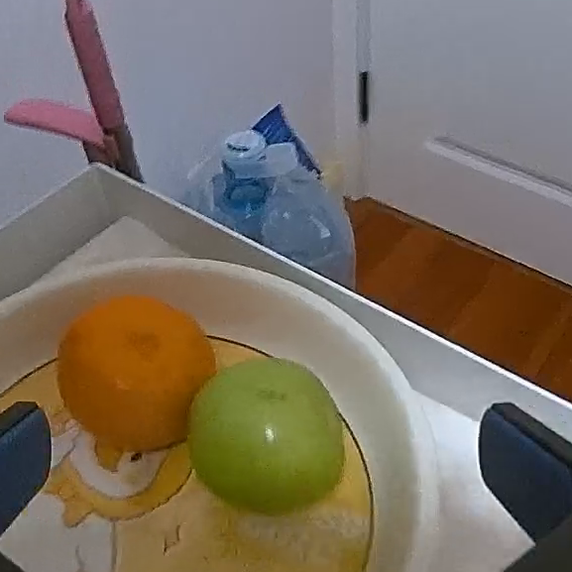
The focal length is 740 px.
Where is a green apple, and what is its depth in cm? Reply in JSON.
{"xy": [263, 422], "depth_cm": 22.6}
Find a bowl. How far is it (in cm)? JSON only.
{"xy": [87, 547], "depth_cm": 24.3}
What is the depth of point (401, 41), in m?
1.266
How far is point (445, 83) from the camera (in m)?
1.256
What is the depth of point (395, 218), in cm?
150.8
